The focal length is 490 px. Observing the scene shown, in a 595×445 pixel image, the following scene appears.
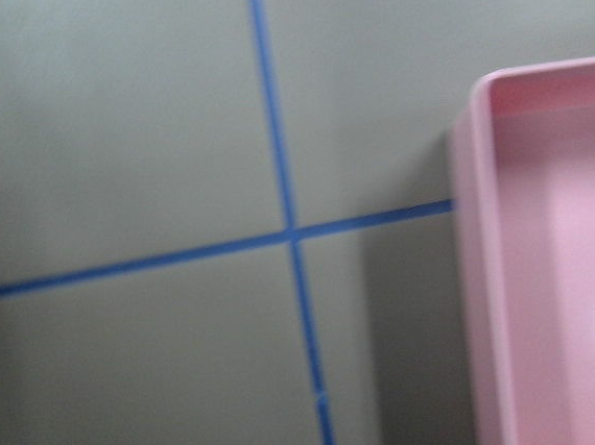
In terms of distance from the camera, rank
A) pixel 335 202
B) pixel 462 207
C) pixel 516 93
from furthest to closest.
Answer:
pixel 335 202
pixel 462 207
pixel 516 93

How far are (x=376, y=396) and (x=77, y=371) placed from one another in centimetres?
25.4

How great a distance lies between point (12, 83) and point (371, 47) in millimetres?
307

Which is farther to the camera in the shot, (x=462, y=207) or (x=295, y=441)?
(x=295, y=441)

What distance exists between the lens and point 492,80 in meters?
0.301

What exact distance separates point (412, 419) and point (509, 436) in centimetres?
10.7

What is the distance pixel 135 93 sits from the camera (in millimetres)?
412

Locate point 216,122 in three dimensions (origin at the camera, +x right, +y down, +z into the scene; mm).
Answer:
(-68, -84, 409)

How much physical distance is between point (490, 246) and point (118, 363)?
31.4 centimetres

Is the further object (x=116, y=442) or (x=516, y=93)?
(x=116, y=442)

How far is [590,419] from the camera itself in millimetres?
390

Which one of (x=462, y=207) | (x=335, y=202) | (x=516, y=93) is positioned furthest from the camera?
(x=335, y=202)

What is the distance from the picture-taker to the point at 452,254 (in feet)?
1.312

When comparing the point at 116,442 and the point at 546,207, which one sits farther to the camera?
the point at 116,442

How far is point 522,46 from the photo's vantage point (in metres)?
0.392

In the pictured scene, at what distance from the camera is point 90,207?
0.416m

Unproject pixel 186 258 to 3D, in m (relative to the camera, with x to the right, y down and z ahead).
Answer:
(-0.094, 0.031, 0.412)

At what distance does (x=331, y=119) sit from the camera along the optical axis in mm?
403

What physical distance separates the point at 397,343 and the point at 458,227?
108mm

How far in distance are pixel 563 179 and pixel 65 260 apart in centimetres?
41.9

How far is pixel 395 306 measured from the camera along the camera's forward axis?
1.320 feet

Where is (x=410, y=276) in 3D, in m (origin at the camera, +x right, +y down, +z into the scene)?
(0.094, 0.045, 0.401)

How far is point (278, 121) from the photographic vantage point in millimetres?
406
